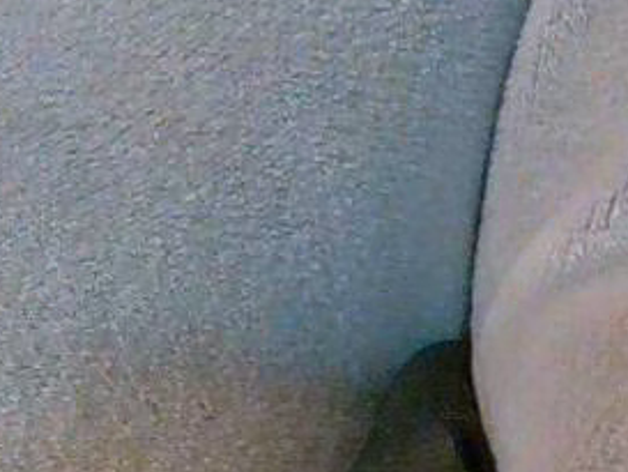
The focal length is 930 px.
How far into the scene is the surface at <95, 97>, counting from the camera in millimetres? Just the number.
90
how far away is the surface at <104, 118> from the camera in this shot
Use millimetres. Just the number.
89
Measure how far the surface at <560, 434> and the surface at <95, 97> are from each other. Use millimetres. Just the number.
52
